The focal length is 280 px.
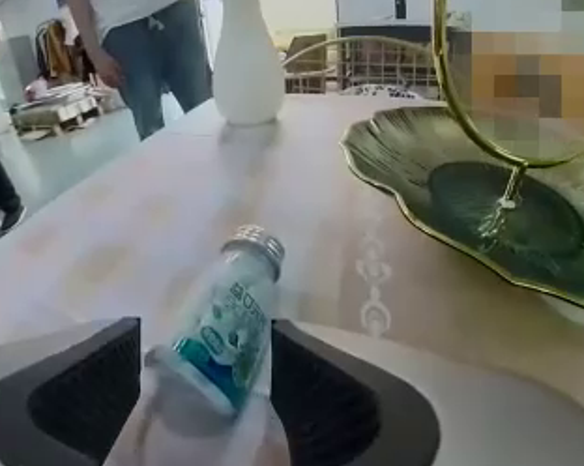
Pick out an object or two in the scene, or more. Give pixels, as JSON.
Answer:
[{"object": "small clear bottle", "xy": [225, 326]}, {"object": "green leaf-shaped tiered dish", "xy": [517, 214]}]

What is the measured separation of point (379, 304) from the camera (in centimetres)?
15.2

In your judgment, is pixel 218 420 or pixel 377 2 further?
pixel 377 2

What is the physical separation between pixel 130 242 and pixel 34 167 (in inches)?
106.09

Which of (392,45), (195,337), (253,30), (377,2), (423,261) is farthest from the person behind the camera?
(377,2)

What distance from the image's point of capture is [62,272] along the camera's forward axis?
5.63 inches

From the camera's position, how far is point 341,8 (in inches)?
92.37

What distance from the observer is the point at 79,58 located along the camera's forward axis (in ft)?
8.366

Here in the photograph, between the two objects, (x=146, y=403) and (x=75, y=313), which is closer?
(x=146, y=403)

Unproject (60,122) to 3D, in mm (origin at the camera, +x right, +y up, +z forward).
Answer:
(-2607, 1222, 2354)

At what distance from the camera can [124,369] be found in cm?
7.9

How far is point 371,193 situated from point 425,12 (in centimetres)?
311.6

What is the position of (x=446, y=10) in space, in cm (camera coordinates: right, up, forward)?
(9.4, 11.5, 12.7)

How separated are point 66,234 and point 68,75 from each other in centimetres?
421.8

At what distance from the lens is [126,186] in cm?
22.9

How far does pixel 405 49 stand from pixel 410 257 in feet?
2.361

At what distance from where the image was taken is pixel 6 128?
289.2 cm

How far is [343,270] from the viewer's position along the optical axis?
0.169m
